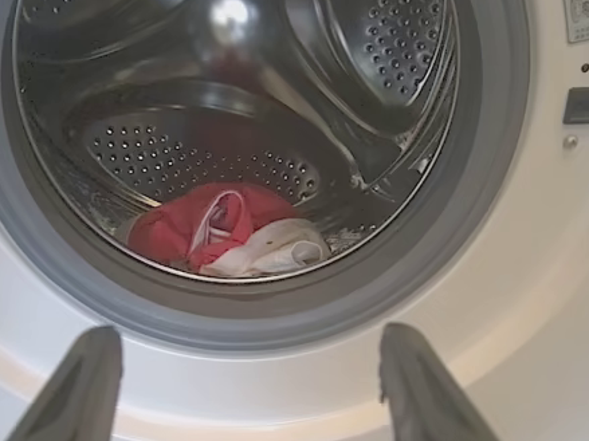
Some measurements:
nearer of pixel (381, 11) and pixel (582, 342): pixel (381, 11)
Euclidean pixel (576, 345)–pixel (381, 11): 27 centimetres
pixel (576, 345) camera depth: 47 centimetres
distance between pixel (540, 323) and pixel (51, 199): 34 centimetres
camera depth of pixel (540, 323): 46 centimetres
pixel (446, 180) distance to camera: 43 centimetres
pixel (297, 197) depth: 48 centimetres
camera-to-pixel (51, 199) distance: 43 centimetres
